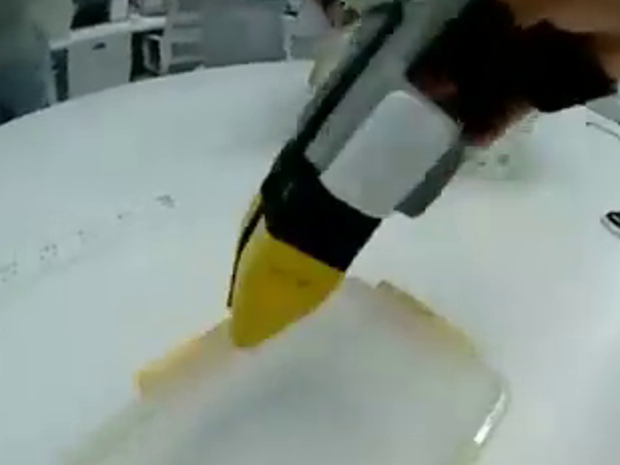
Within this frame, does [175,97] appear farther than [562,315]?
Yes

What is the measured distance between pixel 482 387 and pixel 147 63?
117.07 inches

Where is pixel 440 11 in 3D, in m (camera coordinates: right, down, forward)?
(0.029, -0.060, 0.097)

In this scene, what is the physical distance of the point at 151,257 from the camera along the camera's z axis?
33.8cm

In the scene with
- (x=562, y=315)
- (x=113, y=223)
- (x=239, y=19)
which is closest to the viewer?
(x=562, y=315)

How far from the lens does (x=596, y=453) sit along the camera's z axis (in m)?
0.193

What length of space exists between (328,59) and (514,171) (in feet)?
1.290

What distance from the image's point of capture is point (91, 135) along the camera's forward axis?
58.5 centimetres

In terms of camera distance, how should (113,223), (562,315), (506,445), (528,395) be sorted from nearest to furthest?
1. (506,445)
2. (528,395)
3. (562,315)
4. (113,223)

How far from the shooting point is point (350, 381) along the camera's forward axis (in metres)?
0.244

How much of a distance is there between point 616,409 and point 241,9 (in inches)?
106.99

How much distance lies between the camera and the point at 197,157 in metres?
0.506

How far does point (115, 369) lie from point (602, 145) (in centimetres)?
110.6

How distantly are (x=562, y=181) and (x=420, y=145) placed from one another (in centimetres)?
60.3

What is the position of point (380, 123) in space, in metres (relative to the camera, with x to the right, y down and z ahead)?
(0.016, -0.026, 0.099)

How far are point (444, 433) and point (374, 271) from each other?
0.152 meters

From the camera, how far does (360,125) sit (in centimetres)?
9.9

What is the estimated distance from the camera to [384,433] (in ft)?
0.700

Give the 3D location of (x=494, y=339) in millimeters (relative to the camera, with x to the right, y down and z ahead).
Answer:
(133, 76, 279)

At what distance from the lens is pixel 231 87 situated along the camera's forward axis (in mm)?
809

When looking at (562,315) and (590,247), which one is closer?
(562,315)

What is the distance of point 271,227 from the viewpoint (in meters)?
0.114

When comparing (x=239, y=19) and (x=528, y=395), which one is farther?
(x=239, y=19)
